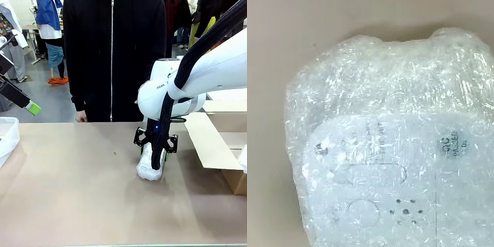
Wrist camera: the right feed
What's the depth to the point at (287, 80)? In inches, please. 6.6 in
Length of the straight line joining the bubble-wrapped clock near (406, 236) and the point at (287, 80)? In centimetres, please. 9.0 cm
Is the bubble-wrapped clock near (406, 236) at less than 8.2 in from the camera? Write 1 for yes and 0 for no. 1
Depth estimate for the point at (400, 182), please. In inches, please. 4.7 in
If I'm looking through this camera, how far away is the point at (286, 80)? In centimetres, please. 16.9 cm
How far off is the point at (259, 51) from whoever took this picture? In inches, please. 6.6 in
